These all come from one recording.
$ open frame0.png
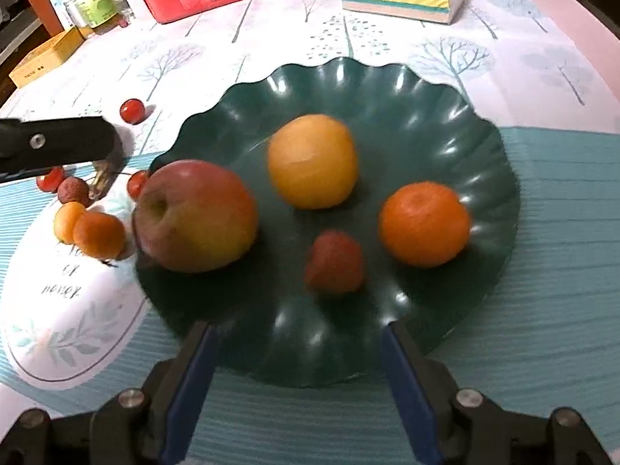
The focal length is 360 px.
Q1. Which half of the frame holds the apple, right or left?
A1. left

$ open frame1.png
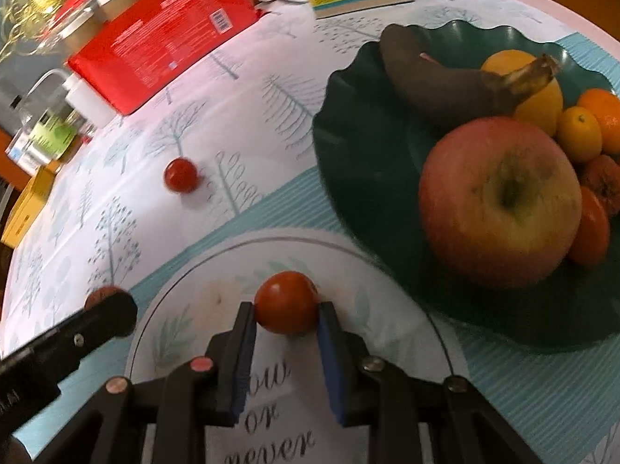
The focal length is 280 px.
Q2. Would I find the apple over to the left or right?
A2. right

